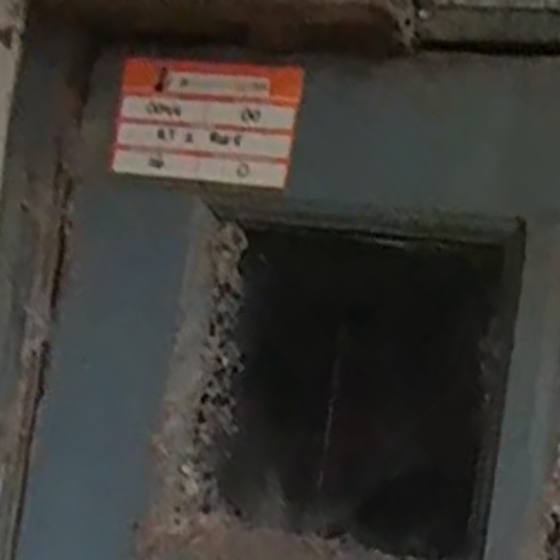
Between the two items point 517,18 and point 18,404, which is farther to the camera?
point 18,404

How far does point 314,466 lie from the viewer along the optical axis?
1.645 ft

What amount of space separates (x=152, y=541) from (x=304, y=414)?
0.321ft

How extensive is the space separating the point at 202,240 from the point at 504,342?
160mm

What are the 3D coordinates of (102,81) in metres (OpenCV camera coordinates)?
(-0.093, -0.104, 0.541)

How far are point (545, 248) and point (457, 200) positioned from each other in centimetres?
5.1

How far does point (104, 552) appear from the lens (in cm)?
52.4

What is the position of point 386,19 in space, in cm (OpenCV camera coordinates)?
(4.8, -11.7, 46.1)

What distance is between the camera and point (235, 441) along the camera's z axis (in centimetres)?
51.7

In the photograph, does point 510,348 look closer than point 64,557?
Yes

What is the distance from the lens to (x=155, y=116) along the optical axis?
53.3cm

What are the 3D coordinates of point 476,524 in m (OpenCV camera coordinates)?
(0.088, 0.110, 0.451)

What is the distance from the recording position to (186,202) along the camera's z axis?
519 mm

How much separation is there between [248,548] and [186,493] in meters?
0.043

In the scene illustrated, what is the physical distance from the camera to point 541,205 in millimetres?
449

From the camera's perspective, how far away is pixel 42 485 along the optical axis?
1.755ft

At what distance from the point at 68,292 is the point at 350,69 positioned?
0.189 meters

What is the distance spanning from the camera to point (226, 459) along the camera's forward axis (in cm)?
51.8

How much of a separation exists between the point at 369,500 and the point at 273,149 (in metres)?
0.178

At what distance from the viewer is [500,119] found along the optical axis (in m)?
0.462

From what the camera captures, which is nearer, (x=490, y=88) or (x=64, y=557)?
(x=490, y=88)
